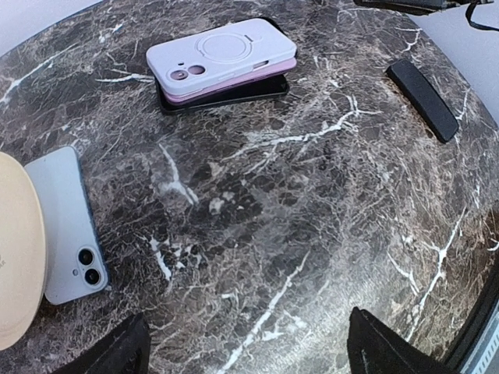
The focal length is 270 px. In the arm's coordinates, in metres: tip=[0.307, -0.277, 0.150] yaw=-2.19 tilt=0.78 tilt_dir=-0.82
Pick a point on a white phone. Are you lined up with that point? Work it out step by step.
White phone: at (76, 269)
Going straight down, the gripper lands at: (218, 301)
Error right in the picture ≈ -0.129 m
Error up in the picture ≈ 0.020 m
Picture right, in the arm's axes = (cos(yaw), sin(yaw)) = (cos(-2.19), sin(-2.19)) = (-0.580, -0.814)
Picture up, in the arm's axes = (-sin(yaw), cos(yaw)) = (0.814, -0.580)
Move = error right × picture right + error up × picture up = -0.129 × (-0.580, -0.814) + 0.020 × (0.814, -0.580) = (0.091, 0.093) m
Goal = tip + move = (0.307, -0.277) + (0.091, 0.093) = (0.398, -0.184) m
Distance to move = √(0.091² + 0.093²) = 0.130 m
Lined up (within 0.02 m)? 0.130 ≥ 0.02, so no
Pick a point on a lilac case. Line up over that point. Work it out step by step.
Lilac case: at (281, 68)
Going straight down, the gripper lands at: (218, 301)
Error right in the picture ≈ 0.058 m
Error up in the picture ≈ 0.224 m
Picture right, in the arm's axes = (cos(yaw), sin(yaw)) = (cos(-2.19), sin(-2.19)) = (-0.580, -0.814)
Picture up, in the arm's axes = (-sin(yaw), cos(yaw)) = (0.814, -0.580)
Move = error right × picture right + error up × picture up = 0.058 × (-0.580, -0.814) + 0.224 × (0.814, -0.580) = (0.149, -0.177) m
Goal = tip + move = (0.307, -0.277) + (0.149, -0.177) = (0.456, -0.454) m
Distance to move = √(0.149² + (-0.177)²) = 0.231 m
Lined up already (within 0.02 m)? 0.231 ≥ 0.02, so no
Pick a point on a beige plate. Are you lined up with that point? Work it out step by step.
Beige plate: at (23, 249)
Going straight down, the gripper lands at: (218, 301)
Error right in the picture ≈ -0.190 m
Error up in the picture ≈ 0.030 m
Picture right, in the arm's axes = (cos(yaw), sin(yaw)) = (cos(-2.19), sin(-2.19)) = (-0.580, -0.814)
Picture up, in the arm's axes = (-sin(yaw), cos(yaw)) = (0.814, -0.580)
Move = error right × picture right + error up × picture up = -0.190 × (-0.580, -0.814) + 0.030 × (0.814, -0.580) = (0.135, 0.137) m
Goal = tip + move = (0.307, -0.277) + (0.135, 0.137) = (0.442, -0.140) m
Distance to move = √(0.135² + 0.137²) = 0.192 m
Lined up (within 0.02 m)? 0.192 ≥ 0.02, so no
